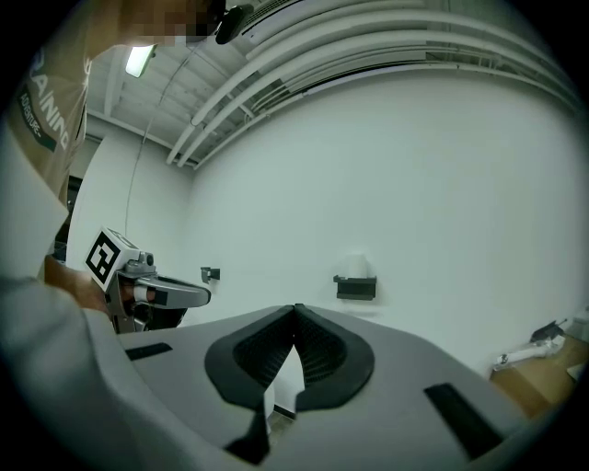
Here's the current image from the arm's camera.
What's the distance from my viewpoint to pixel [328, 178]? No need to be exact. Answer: 72 centimeters
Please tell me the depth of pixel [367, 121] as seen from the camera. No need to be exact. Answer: 64 centimeters
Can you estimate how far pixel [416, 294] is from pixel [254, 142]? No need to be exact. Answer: 162 centimeters
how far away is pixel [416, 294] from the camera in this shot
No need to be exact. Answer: 43 centimeters
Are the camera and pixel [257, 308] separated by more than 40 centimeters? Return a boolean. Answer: true
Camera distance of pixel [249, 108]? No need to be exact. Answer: 109 centimeters
